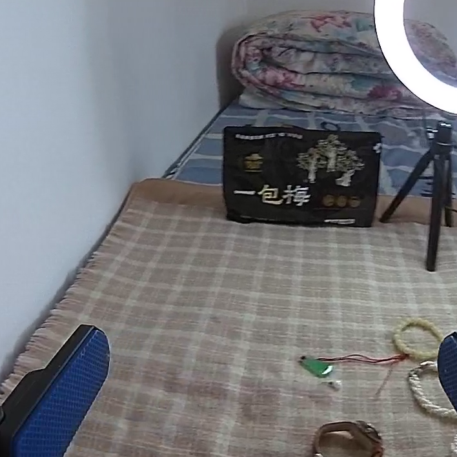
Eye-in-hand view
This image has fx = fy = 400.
From the camera's spot, on which side of the brown-strap watch near (366,436) should I tell someone to look for the tripod near (437,155), right or left?
Options: right | left

right

Which half of the photo, left or right, would you crop off to keep the tripod near (437,155)?
Options: left | right

left

If someone wrote a minus sign in front of their answer for the length of the brown-strap watch near (366,436) minus the length of the black printed bag near (280,173), did they err?
Options: no | yes

no

Would the brown-strap watch near (366,436) have to move rightward in the picture to reach its centre?
Options: yes | no

no

If you moved each item into the custom-cut foam slot meant for the other, which would refuse to go in, the brown-strap watch near (366,436) or the black printed bag near (280,173)?
Options: the brown-strap watch | the black printed bag

the black printed bag

If y counts upward from the bottom of the image, does max(y of the tripod near (437,155), y of the brown-strap watch near (366,436)) equal the y of the tripod near (437,155)?
Options: no | yes

yes

